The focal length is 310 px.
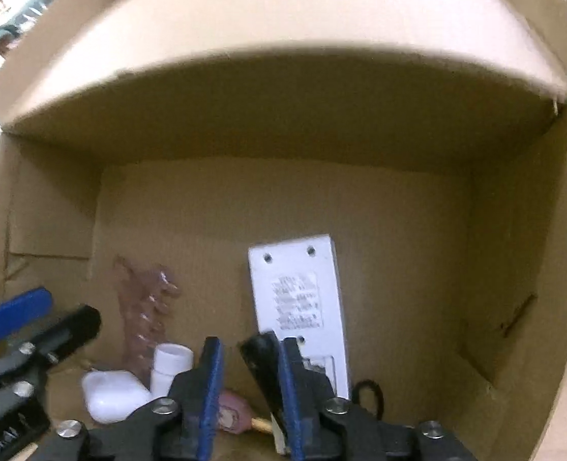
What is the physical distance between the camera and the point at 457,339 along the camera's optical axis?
14.6 cm

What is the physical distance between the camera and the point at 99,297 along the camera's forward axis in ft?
0.700

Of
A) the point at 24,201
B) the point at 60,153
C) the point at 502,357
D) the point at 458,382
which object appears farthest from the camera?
the point at 60,153

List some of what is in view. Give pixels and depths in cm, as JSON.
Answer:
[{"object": "black flashlight", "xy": [263, 363], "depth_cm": 13.7}]

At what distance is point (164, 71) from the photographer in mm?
94

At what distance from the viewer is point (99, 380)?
6.20 inches

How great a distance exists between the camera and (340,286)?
168mm

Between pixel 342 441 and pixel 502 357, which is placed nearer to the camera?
pixel 342 441

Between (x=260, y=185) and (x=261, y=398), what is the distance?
129 millimetres

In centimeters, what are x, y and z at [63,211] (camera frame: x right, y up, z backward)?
(-16.1, 1.9, -19.1)

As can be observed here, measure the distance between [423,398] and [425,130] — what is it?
13.9 cm

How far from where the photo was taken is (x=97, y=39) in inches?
5.20

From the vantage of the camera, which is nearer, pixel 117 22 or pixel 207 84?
pixel 207 84

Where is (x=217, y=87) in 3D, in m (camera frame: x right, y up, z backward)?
(-0.023, 0.053, -0.105)

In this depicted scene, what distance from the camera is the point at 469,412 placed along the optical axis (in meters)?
0.107

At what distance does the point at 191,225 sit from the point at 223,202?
2.7cm

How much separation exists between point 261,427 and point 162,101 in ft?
0.596

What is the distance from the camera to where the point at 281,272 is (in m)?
0.158
